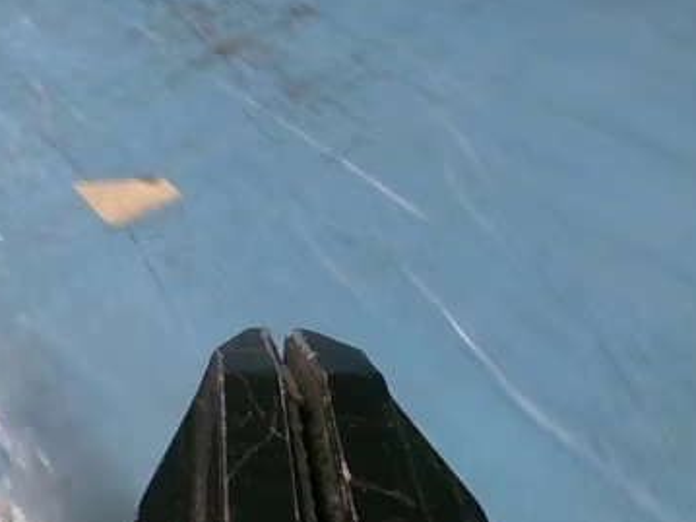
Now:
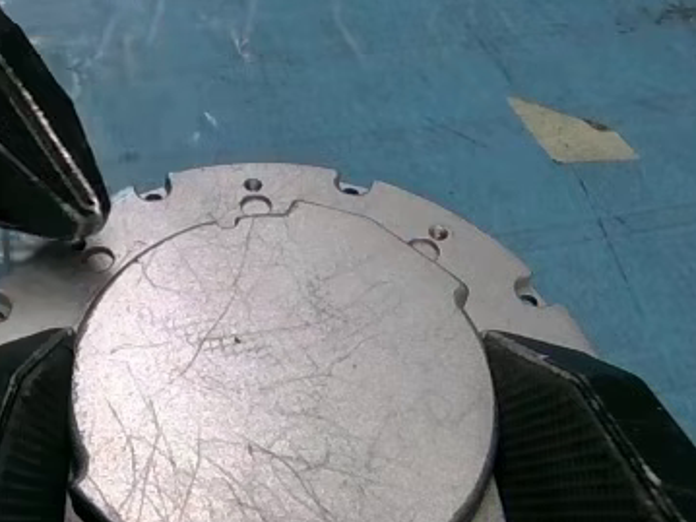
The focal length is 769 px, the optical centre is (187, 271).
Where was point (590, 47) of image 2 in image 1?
[145, 111]
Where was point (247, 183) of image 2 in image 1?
out of view
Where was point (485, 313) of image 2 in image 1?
out of view
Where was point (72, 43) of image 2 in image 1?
out of view
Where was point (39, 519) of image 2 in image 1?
on the gripper
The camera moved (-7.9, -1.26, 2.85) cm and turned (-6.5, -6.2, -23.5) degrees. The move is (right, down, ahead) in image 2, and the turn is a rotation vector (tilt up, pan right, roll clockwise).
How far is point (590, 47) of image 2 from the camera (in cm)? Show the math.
Same point in image 1: (145, 111)
Lens distortion: small
Corrected for the turn = (145, 111) rotated by (6.5, 6.2, 23.5) degrees = (314, 32)
Shift in x = 314 - 590 = -276 px
Pixels from centre = 314 - 187 = 127 px
Depth = (focal length * move right - pixels from centre * move ahead) / shift = (769 * (-7.9) - 127 * 2.85) / (-276) = (-6075.1 - 361.95) / (-276) = -6437.05 / (-276) = 23.3 cm
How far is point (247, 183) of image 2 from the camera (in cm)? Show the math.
Same point in image 1: out of view, so can't triangulate
Estimated depth: about 12.6 cm
